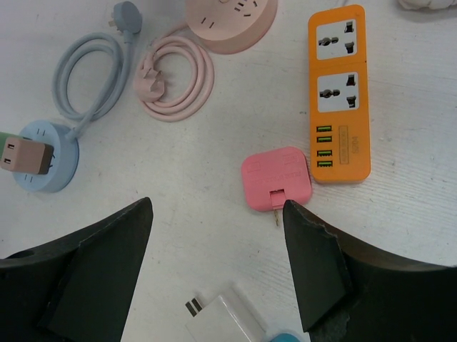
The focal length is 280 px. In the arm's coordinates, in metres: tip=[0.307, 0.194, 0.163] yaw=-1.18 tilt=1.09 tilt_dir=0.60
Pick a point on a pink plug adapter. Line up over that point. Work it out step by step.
Pink plug adapter: at (275, 174)
Where the gripper would land: (275, 213)
Offset right in the image ≈ 0.003 m
Offset up in the image ≈ 0.037 m
Image right, in the arm's axes = (cos(yaw), sin(yaw)) = (cos(-1.18), sin(-1.18)) = (0.381, -0.925)
Image up, in the arm's axes = (-sin(yaw), cos(yaw)) = (0.925, 0.381)
Move = offset right × image right + offset up × image up = 0.003 × (0.381, -0.925) + 0.037 × (0.925, 0.381) = (0.035, 0.011) m
Goal = tip + move = (0.307, 0.194) + (0.035, 0.011) = (0.342, 0.205) m
Distance to move = √(0.035² + 0.011²) = 0.037 m
Lined up to begin with (within 0.02 m)? 0.037 ≥ 0.02, so no
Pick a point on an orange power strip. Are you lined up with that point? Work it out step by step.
Orange power strip: at (338, 74)
Where the gripper would land: (275, 213)
Offset right in the image ≈ 0.066 m
Offset up in the image ≈ 0.121 m
Image right, in the arm's axes = (cos(yaw), sin(yaw)) = (cos(-1.18), sin(-1.18)) = (0.381, -0.925)
Image up, in the arm's axes = (-sin(yaw), cos(yaw)) = (0.925, 0.381)
Move = offset right × image right + offset up × image up = 0.066 × (0.381, -0.925) + 0.121 × (0.925, 0.381) = (0.137, -0.015) m
Goal = tip + move = (0.307, 0.194) + (0.137, -0.015) = (0.444, 0.179) m
Distance to move = √(0.137² + (-0.015)²) = 0.138 m
Lined up (within 0.02 m)? 0.138 ≥ 0.02, so no
